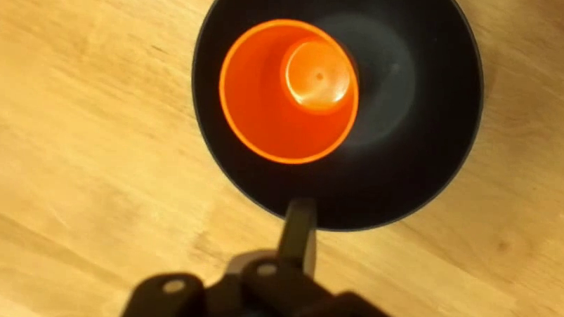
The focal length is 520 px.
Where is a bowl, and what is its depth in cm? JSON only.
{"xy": [431, 84], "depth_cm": 34.1}
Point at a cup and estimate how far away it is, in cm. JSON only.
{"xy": [260, 102], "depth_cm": 33.1}
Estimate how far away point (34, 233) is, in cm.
43.0
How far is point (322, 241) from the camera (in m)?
0.399
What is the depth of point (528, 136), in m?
0.356
